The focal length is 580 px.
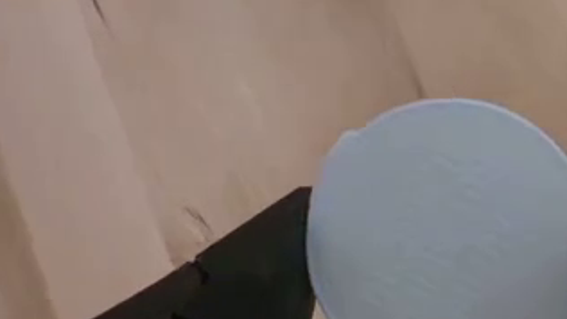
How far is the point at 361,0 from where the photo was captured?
0.177m

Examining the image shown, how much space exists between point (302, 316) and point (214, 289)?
28 millimetres

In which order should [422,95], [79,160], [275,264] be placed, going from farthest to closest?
1. [79,160]
2. [422,95]
3. [275,264]

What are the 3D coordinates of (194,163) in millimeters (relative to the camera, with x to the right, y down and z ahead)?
(-27, 1, 192)

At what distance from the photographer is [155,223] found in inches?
7.72

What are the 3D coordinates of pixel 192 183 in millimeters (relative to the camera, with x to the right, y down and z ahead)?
(-27, 7, 193)

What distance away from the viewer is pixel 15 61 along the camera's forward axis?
204mm

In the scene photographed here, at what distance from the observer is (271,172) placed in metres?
0.187

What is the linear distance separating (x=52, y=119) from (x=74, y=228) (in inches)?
1.40

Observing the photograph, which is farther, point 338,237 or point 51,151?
point 51,151

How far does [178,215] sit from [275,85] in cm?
5.1

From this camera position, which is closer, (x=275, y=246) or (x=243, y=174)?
(x=275, y=246)

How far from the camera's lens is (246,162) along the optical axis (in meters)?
0.188

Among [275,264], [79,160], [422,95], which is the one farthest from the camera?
[79,160]

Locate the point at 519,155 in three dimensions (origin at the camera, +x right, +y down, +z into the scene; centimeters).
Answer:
(3.7, -0.1, 8.6)

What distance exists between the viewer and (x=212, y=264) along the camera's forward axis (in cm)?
7.8

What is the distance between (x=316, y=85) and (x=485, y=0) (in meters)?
0.058

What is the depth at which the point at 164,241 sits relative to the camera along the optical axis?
19.6cm

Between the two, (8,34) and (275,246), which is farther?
(8,34)

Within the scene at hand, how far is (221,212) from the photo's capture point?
19.1cm

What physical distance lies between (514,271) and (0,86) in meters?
0.177

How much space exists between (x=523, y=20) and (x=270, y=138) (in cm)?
8.6

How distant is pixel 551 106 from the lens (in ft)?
0.543
